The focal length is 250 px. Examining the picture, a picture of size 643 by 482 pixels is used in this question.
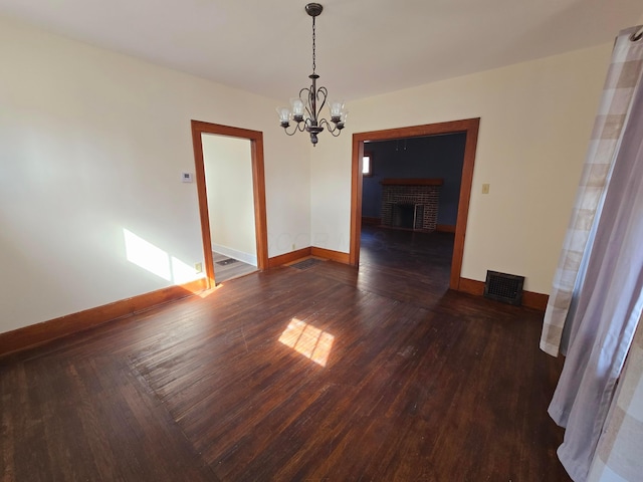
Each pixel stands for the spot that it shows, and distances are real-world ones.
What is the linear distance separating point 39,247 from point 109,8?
1.96 m

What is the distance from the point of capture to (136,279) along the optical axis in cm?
275

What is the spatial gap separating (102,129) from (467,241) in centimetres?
411

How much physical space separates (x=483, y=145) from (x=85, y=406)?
4.20 m

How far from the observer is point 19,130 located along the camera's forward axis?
79.2 inches

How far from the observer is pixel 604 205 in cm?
138

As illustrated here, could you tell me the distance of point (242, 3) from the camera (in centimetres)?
170

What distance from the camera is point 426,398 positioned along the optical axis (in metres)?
1.67

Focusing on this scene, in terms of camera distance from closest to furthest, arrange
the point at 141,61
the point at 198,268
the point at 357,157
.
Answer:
the point at 141,61 → the point at 198,268 → the point at 357,157

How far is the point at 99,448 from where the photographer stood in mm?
1365

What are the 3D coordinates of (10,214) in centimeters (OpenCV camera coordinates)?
(-249, -21, 204)

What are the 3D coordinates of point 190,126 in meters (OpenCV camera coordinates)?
(-1.53, -1.34, 2.96)

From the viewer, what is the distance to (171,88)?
2.78 metres

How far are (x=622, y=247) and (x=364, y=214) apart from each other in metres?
7.59

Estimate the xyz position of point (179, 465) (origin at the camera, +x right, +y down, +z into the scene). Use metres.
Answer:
(-0.71, 1.13, 1.28)

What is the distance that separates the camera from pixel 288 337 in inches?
91.3

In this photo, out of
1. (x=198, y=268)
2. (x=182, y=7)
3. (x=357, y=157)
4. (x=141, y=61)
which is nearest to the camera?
(x=182, y=7)

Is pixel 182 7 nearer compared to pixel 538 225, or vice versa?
pixel 182 7

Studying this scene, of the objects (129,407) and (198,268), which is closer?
(129,407)

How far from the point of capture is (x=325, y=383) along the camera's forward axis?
5.89 ft

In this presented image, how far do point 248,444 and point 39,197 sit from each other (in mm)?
2571

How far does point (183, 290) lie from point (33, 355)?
1.29 metres
